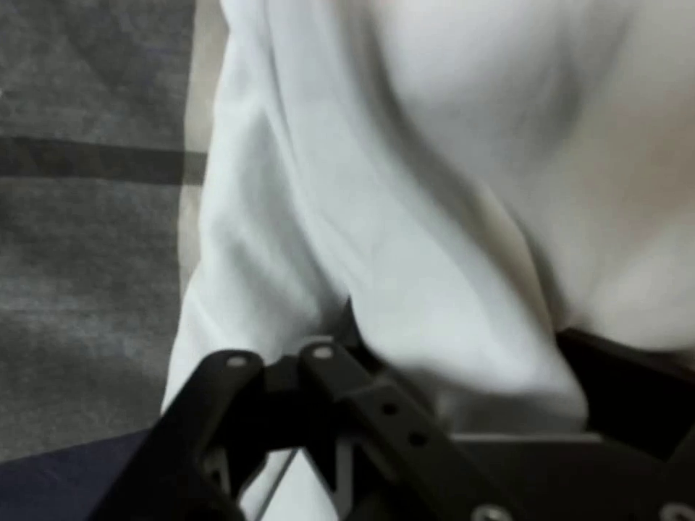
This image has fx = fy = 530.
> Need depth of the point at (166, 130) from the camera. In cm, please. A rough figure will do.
That's 13 centimeters.
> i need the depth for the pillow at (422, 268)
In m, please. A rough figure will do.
Maybe 0.12 meters.
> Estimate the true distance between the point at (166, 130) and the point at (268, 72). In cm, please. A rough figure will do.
Around 3 centimeters.
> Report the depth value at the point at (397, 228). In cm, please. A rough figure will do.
12 centimeters from the camera.
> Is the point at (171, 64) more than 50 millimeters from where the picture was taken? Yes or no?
Yes.
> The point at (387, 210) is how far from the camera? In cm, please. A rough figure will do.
About 12 centimeters from the camera.
